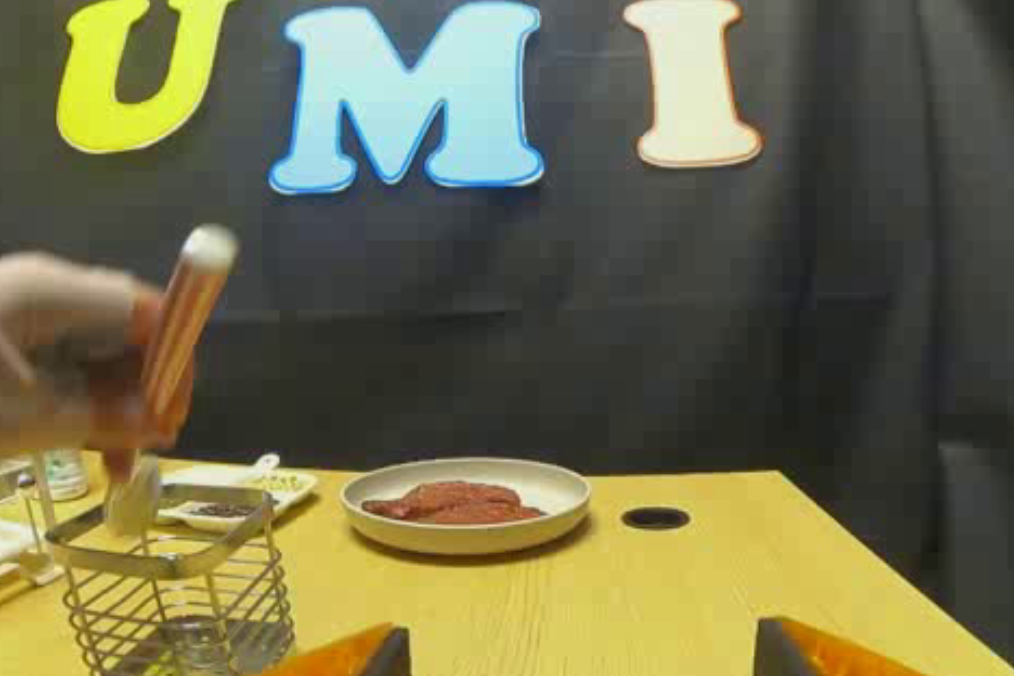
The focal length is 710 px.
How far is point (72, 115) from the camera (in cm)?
79.0
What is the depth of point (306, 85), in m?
0.832
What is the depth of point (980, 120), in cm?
77.0
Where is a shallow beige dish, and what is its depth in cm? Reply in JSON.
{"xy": [549, 486], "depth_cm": 60.9}
